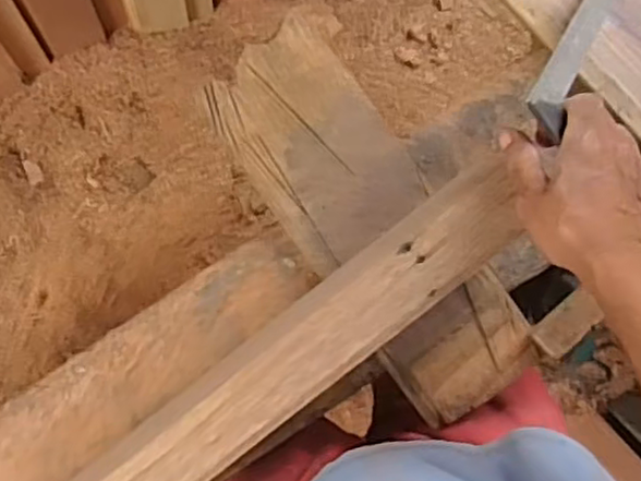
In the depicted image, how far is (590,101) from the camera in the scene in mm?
520

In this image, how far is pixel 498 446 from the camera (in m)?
0.619

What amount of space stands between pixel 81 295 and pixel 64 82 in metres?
0.252

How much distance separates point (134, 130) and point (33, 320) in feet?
0.829

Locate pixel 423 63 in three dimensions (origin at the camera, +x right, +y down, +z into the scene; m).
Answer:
(0.139, -0.239, 0.996)

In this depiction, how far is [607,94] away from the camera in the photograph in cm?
66.3

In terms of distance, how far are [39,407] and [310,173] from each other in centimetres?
32.7

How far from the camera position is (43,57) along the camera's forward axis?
86.7 cm

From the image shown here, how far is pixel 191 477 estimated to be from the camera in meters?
0.581

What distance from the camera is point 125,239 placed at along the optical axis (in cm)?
88.9

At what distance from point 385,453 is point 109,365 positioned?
26.4 centimetres

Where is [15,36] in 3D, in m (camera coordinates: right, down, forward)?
(-0.325, -0.218, 0.792)

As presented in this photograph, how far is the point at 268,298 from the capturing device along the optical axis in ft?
2.293

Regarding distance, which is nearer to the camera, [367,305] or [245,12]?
[367,305]

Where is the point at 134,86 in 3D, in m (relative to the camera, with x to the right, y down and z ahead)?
(-0.223, -0.185, 0.892)

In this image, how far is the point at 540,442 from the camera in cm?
61.3

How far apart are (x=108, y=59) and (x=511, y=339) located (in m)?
0.555

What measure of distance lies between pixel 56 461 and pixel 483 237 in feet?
1.441

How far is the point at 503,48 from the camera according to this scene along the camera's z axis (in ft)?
3.376
